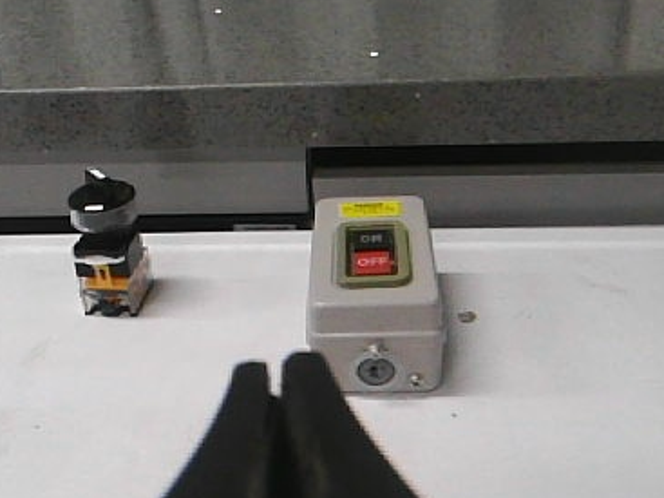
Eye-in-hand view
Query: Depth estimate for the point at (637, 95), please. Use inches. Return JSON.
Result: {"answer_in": 18.7}
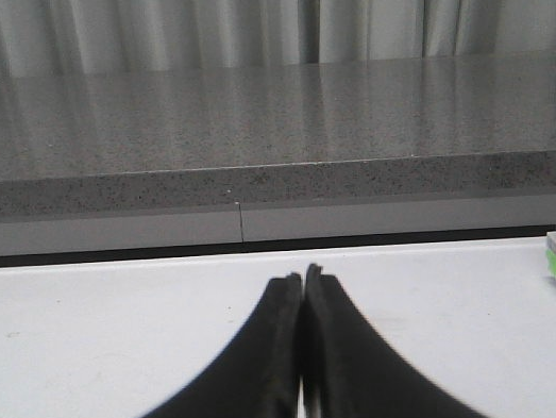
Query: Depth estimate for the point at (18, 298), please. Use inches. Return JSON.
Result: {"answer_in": 19.9}
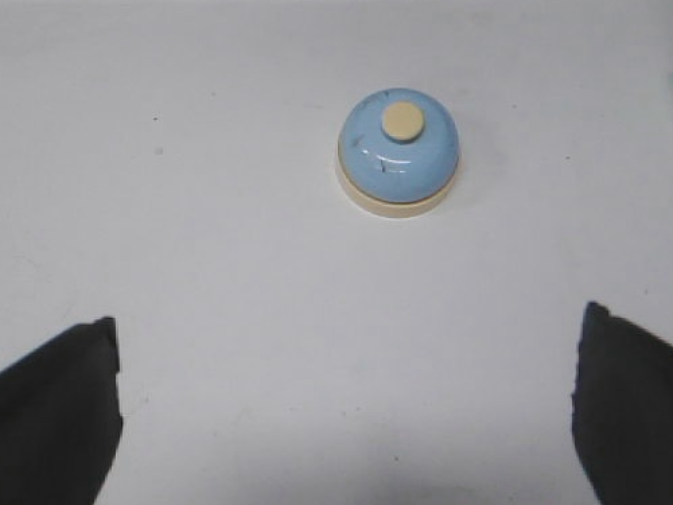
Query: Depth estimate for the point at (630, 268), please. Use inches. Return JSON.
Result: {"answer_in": 12.8}
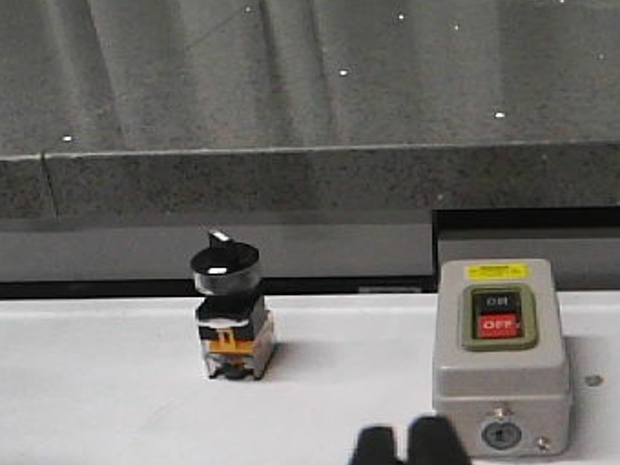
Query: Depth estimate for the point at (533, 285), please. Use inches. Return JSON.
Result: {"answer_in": 16.6}
